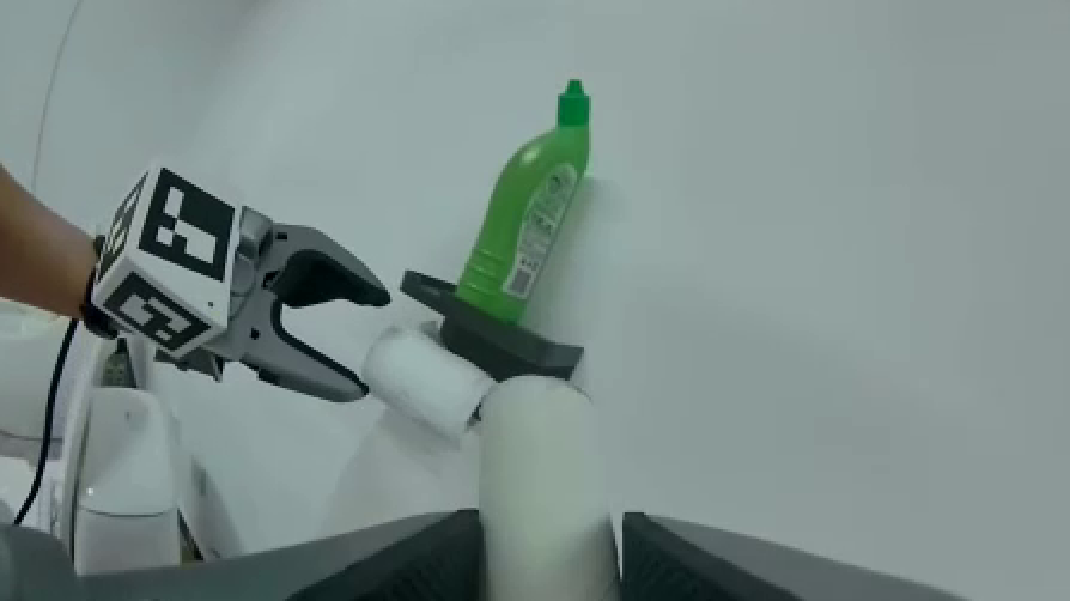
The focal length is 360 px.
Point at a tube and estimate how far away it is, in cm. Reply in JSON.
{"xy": [549, 551], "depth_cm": 9.5}
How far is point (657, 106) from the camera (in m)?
0.34
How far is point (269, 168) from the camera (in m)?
0.67
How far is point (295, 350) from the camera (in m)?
0.21
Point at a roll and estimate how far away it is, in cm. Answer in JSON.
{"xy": [422, 381], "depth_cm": 28.9}
